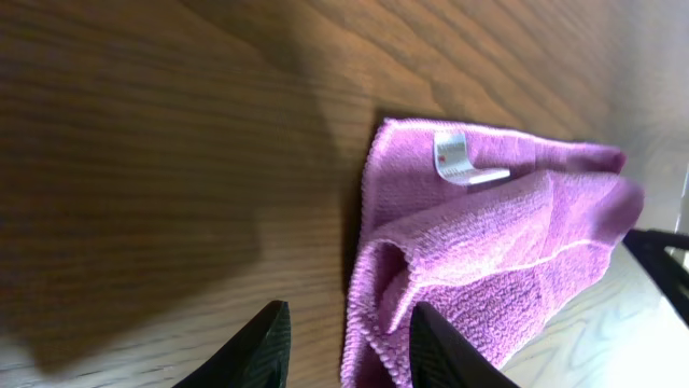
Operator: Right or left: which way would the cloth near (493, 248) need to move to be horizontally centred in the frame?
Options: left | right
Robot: left
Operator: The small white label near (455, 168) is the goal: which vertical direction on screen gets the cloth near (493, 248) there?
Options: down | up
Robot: up
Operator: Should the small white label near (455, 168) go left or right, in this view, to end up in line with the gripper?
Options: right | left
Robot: left
